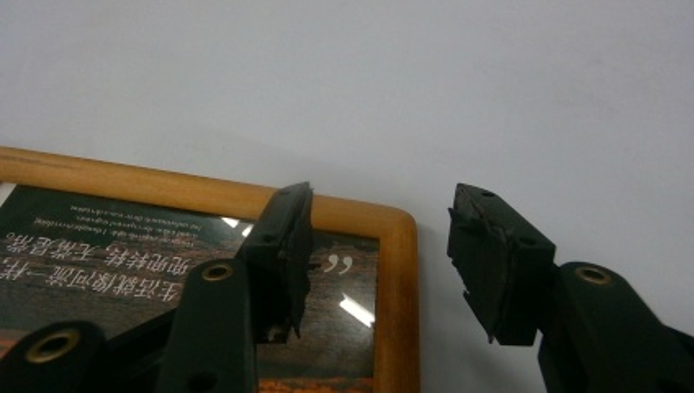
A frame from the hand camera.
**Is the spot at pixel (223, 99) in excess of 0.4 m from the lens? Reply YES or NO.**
NO

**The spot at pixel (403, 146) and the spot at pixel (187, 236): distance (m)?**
~0.114 m

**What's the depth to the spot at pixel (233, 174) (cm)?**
Somewhere near 19.1 cm.

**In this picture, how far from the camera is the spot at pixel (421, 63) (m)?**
That's 0.222 m.

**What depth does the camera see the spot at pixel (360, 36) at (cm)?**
It's about 24.2 cm away.

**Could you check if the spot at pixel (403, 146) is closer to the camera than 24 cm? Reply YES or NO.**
YES

